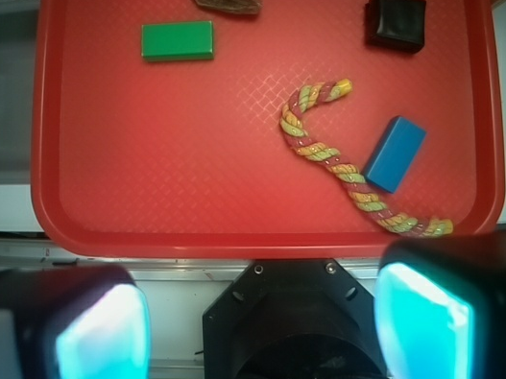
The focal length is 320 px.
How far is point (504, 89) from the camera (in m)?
0.285
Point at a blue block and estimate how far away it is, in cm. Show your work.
Pixel: (397, 153)
Opposite edges: (376, 186), (412, 123)
Size in pixels = √((412 − 376)² + (186 − 123)²) = 73 px
Real size ≈ 6.1 cm
Depth = focal length × real size / size in pixels = 320 × 6.1 / 73 = 26.7 cm
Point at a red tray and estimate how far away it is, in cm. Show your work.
Pixel: (63, 166)
Opposite edges: (35, 92), (498, 92)
Size in pixels = 498 − 35 = 463 px
Real size ≈ 39.8 cm
Depth = focal length × real size / size in pixels = 320 × 39.8 / 463 = 27.5 cm
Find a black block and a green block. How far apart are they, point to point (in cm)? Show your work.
Black block: at (397, 22), depth ≈ 25.7 cm
Green block: at (178, 42), depth ≈ 26.5 cm
Offset in the image plane ≈ 18.4 cm
Depth offset = 26.5 − 25.7 = 0.8 cm
Distance = √(offset in the image plane² + depth offset²) = √(18.4² + 0.8²) = 18.4 cm
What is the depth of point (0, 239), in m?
0.262
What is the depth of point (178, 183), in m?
0.266
